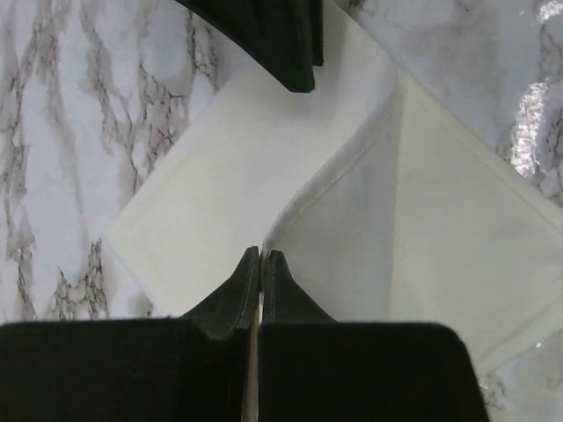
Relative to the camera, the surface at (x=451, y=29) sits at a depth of 8 inches.
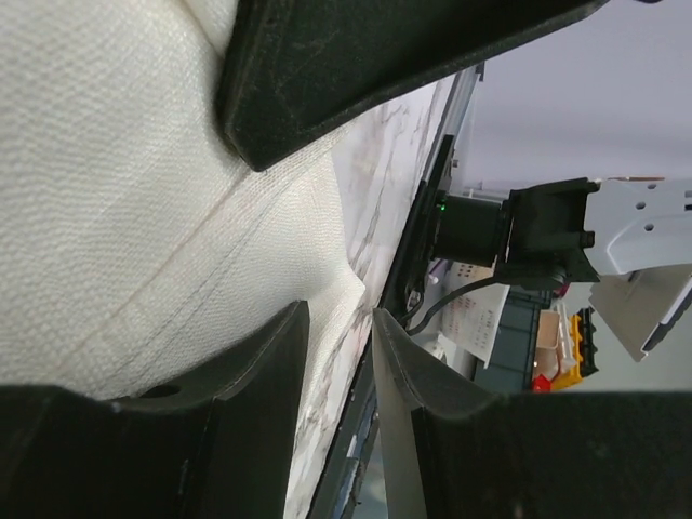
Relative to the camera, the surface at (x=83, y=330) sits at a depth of 3 inches.
